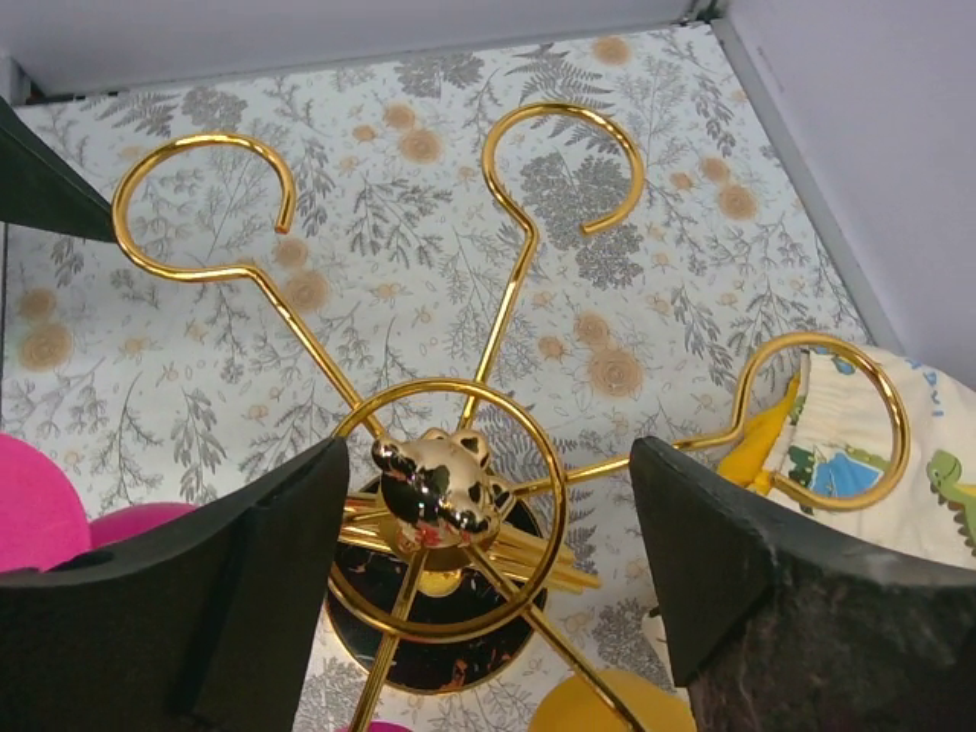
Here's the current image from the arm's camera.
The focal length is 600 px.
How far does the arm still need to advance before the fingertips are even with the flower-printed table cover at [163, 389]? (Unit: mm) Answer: about 200 mm
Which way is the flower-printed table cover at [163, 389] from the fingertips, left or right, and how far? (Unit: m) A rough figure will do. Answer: left: 0.25 m
